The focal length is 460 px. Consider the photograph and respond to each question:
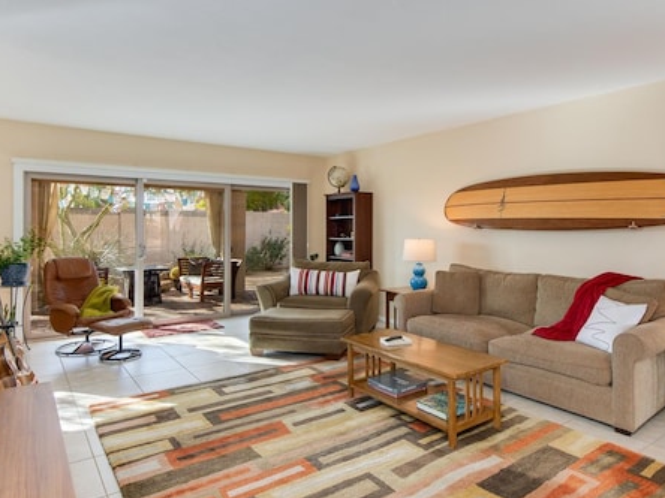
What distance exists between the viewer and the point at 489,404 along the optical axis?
306 centimetres

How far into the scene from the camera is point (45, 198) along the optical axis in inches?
204

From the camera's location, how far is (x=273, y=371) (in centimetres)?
400

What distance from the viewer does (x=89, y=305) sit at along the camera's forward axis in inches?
184

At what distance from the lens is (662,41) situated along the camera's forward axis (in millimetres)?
2610

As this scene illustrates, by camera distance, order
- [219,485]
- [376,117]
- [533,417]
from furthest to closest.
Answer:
[376,117]
[533,417]
[219,485]

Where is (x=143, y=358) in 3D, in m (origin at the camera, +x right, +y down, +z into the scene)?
(-1.80, 1.03, 4.46)

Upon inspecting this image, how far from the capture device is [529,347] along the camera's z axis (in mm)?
3268

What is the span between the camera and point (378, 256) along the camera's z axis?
6.13 m

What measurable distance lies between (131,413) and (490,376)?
261 centimetres

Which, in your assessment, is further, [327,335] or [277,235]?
[277,235]

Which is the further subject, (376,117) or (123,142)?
(123,142)

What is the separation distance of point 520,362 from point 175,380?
2690mm

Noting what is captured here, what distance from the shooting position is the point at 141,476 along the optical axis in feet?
8.01

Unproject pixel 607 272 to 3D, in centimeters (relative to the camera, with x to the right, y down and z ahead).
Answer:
(217, 18, 357)

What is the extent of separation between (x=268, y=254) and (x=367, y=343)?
3.56 m

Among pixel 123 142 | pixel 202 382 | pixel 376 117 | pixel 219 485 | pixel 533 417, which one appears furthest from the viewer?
pixel 123 142

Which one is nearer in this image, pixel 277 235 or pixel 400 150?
pixel 400 150

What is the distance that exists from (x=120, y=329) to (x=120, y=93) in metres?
2.12

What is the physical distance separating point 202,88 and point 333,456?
284cm

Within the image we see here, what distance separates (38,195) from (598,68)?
18.2 ft

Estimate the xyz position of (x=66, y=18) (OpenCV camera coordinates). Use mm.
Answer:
(-1424, -1239, 2416)

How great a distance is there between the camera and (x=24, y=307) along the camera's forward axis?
16.4ft
